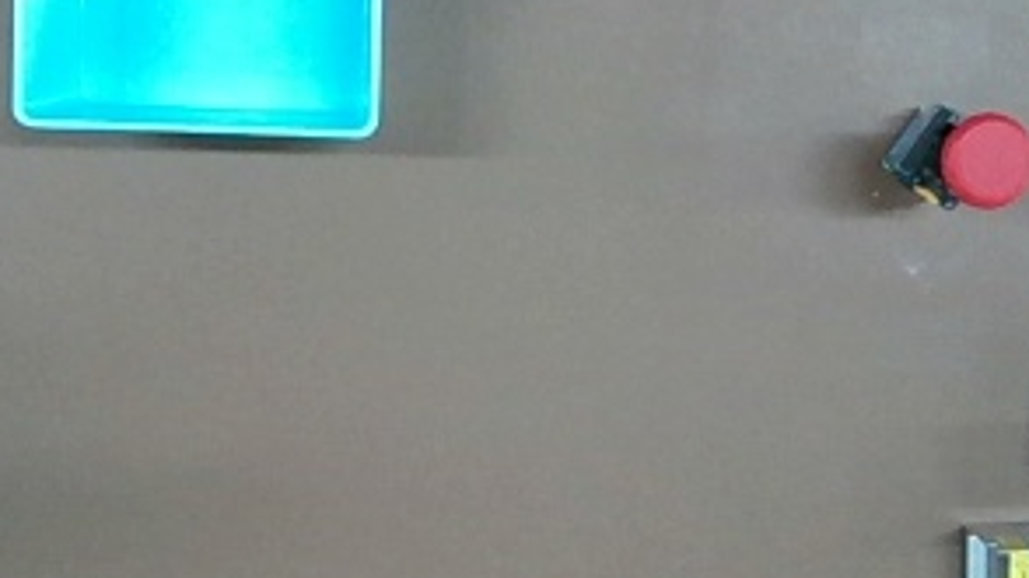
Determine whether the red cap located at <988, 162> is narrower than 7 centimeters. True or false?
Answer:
true
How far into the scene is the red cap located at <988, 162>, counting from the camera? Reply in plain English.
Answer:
The camera sees the red cap located at <988, 162> at a depth of 0.557 meters.
